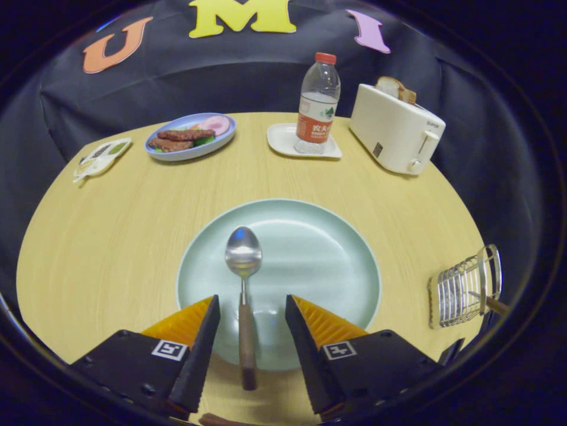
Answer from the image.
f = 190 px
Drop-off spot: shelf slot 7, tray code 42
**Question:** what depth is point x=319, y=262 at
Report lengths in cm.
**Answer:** 20.6 cm

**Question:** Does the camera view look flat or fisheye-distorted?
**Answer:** Fisheye-distorted, with dark edges.

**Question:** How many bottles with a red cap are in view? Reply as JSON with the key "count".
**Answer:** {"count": 1}

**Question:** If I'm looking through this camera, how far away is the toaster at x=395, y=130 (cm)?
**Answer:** 27.0 cm

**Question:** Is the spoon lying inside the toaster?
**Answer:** No, it isn't.

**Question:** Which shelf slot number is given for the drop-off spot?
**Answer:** Slot 7

